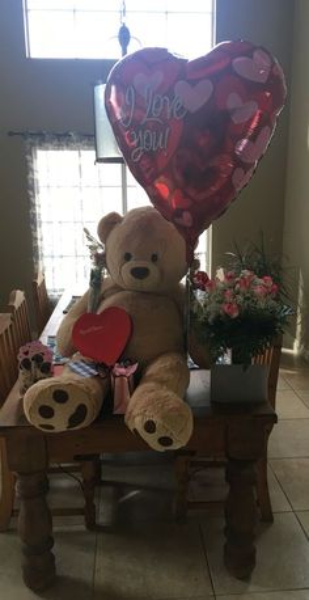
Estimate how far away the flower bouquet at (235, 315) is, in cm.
125.5
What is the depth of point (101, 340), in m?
1.377
